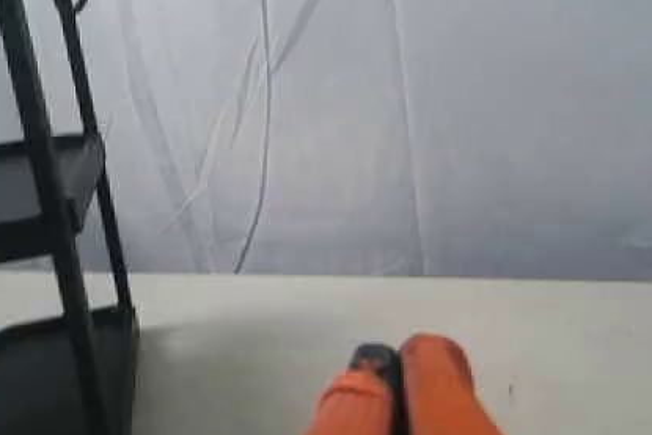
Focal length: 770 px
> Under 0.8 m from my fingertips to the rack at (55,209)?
yes
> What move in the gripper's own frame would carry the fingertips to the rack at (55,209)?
left: 0.188 m, down: 0.085 m, forward: 0.297 m
